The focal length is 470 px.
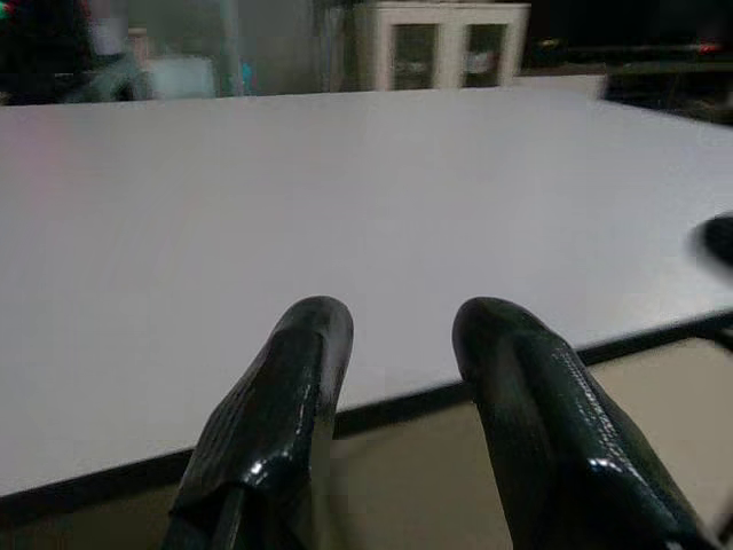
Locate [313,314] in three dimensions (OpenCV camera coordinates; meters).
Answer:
(-0.010, 0.007, 0.086)

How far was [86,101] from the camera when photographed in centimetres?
97.1

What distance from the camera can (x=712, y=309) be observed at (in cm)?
22.5

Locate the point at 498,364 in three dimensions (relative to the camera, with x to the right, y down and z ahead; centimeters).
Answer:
(2.2, 1.5, 7.7)

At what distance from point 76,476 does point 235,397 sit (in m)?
0.112

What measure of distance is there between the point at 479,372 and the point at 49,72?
1.191 metres

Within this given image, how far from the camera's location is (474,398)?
9.1cm

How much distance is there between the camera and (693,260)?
0.269 m

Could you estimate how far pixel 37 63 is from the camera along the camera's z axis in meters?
0.972

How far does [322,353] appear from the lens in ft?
0.244

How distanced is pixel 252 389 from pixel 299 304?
27 mm

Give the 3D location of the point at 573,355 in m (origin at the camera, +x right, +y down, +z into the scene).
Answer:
(0.032, 0.013, 0.073)

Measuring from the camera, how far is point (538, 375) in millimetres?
67

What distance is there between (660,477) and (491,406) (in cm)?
2.7

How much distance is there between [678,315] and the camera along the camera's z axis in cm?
22.0

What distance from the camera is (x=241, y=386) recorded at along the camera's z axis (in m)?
0.068
